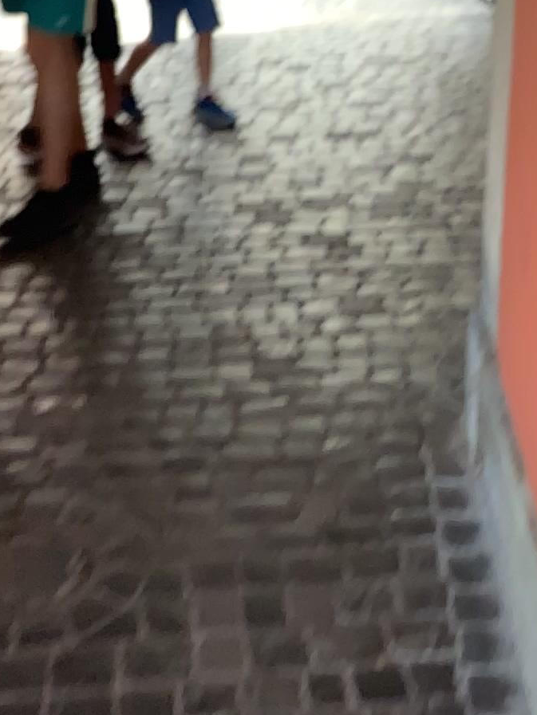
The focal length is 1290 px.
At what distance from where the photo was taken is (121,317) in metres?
3.24

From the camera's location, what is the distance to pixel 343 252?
11.7 ft

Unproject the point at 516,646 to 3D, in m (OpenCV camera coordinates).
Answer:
(0.37, 0.43, 1.97)

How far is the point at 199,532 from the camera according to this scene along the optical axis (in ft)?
7.95

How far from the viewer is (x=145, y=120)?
4642 mm

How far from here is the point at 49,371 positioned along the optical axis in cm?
299

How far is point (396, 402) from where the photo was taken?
2848mm

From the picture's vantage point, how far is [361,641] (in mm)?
2159

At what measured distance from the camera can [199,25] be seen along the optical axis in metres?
4.49

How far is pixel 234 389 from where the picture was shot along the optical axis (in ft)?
9.54
